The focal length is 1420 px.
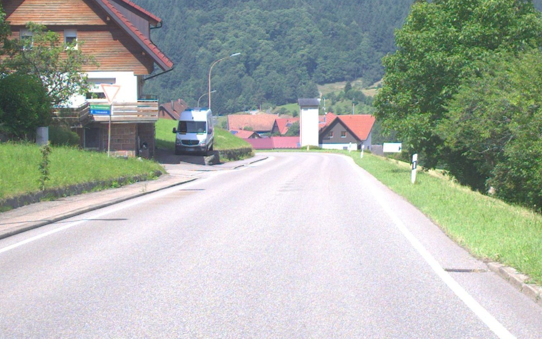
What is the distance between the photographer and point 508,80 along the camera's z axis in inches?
1939

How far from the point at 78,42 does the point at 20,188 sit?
38721 millimetres

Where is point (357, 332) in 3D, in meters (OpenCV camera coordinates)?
(0.69, 1.29, 11.36)

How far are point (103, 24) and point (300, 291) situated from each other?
209 ft

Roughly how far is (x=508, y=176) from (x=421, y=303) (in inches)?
1419

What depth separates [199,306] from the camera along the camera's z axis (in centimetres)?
1325

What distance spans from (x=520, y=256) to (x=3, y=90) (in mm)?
50128

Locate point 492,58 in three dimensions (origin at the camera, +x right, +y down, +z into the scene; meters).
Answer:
(8.57, -4.27, 54.86)

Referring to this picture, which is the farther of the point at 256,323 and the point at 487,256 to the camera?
the point at 487,256

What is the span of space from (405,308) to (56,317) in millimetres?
3150

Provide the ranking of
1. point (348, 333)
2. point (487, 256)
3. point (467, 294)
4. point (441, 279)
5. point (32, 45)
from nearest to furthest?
point (348, 333) < point (467, 294) < point (441, 279) < point (487, 256) < point (32, 45)

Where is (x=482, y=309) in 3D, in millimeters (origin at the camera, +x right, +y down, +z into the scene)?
(1930, 1269, 12975)

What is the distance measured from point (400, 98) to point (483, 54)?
4.22 meters

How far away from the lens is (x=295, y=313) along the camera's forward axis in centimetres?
1258

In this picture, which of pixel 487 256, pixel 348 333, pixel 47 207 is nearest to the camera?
pixel 348 333

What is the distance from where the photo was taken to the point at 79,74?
77.0m

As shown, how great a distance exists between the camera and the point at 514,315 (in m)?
12.5

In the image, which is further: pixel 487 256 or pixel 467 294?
pixel 487 256

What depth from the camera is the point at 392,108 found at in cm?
5738

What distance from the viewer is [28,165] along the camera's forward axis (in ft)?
111

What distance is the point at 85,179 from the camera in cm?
3751

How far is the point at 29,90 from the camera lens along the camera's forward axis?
6004 cm

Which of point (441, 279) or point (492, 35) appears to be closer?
point (441, 279)
